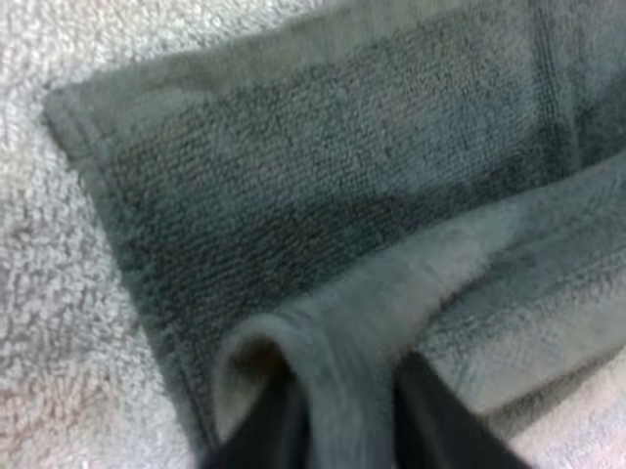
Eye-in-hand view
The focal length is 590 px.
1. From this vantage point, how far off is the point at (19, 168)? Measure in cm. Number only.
10.7
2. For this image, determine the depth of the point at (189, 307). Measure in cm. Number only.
10.0
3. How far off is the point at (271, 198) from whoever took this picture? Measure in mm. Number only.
106
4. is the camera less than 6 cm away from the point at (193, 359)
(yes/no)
no
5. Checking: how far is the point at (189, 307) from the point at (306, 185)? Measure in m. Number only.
0.030
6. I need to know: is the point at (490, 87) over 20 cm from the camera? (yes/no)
no
